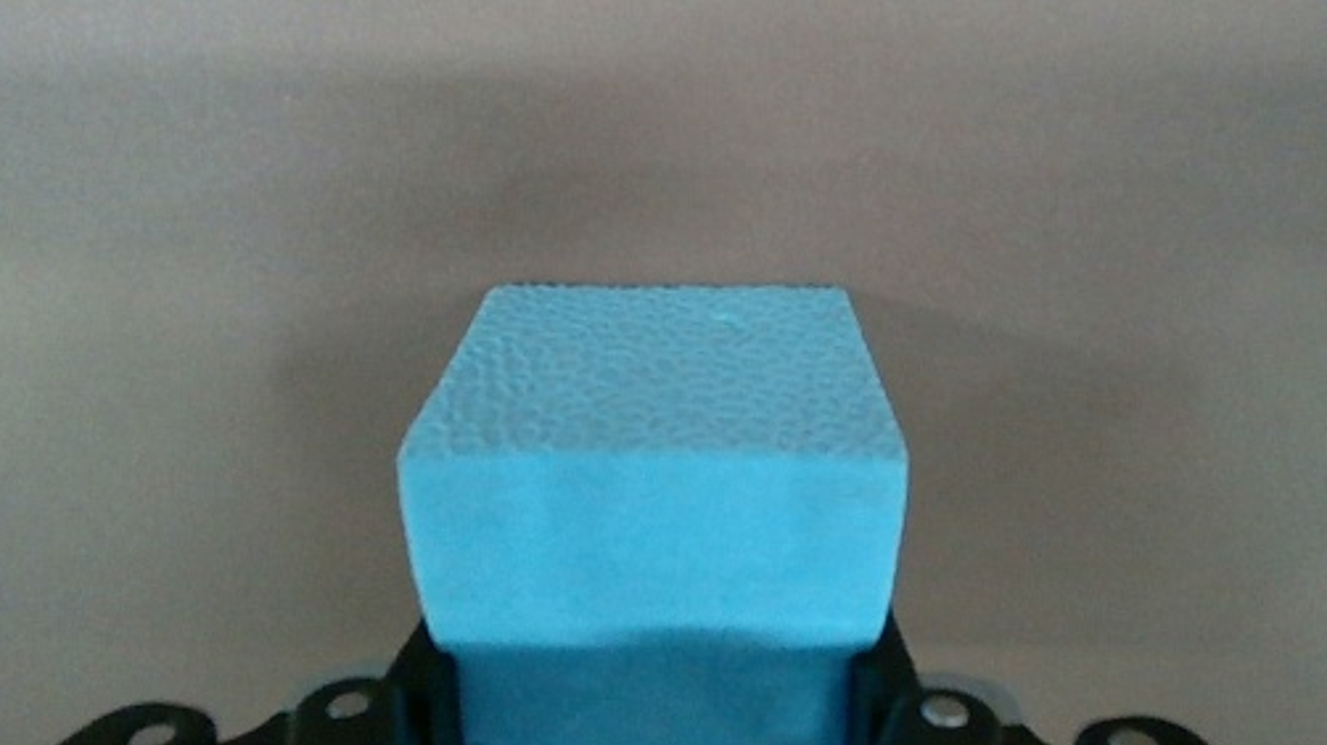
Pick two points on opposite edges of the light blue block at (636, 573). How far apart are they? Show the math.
Actual size ≈ 5.5 cm
Edge pixels: (416, 573), (892, 573)
Size in pixels = 892 - 416 = 476 px
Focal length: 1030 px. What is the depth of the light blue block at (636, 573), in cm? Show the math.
Depth = focal length * actual size / size in pixels = 1030 * 5.5 / 476 = 11.9 cm
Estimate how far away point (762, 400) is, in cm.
12.7
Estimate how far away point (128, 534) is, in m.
0.192
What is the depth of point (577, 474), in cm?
11.3
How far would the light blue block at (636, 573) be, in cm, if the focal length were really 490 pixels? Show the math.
Depth = focal length * actual size / size in pixels = 490 * 5.5 / 476 = 5.7 cm
